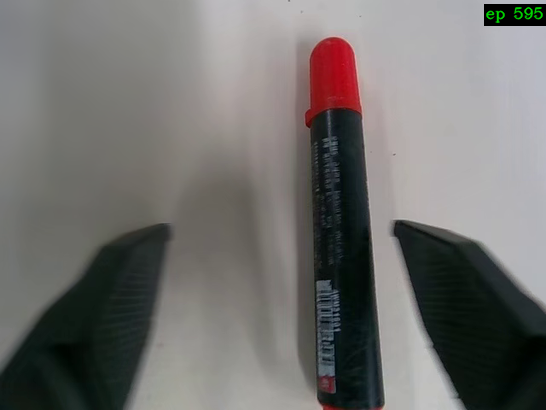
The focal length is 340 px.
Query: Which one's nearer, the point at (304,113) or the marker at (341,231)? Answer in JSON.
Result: {"value": "marker at (341,231)"}
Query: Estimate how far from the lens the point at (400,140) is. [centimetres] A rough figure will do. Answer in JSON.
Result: {"value_cm": 13}
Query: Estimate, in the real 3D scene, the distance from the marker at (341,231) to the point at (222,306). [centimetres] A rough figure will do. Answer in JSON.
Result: {"value_cm": 4}
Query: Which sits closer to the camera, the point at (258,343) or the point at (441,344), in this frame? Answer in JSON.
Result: {"value": "point at (441,344)"}
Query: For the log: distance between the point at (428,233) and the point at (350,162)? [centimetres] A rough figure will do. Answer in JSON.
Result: {"value_cm": 3}
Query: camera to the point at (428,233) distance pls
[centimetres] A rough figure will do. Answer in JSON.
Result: {"value_cm": 9}
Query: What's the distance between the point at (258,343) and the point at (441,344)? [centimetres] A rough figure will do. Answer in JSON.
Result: {"value_cm": 5}
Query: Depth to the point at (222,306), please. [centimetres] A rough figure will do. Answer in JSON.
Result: {"value_cm": 10}
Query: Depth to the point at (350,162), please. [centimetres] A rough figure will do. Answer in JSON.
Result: {"value_cm": 11}
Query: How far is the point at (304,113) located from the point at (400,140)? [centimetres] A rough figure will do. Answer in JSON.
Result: {"value_cm": 4}
